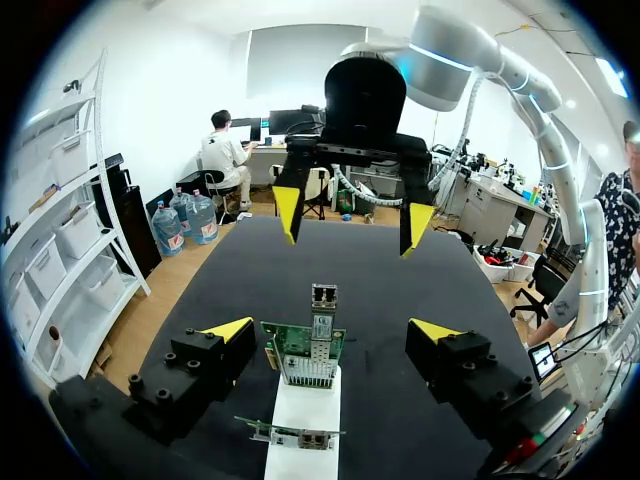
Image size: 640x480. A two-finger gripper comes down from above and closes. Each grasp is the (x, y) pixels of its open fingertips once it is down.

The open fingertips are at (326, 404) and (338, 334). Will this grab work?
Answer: No

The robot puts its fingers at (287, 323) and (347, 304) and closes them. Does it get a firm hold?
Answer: Yes

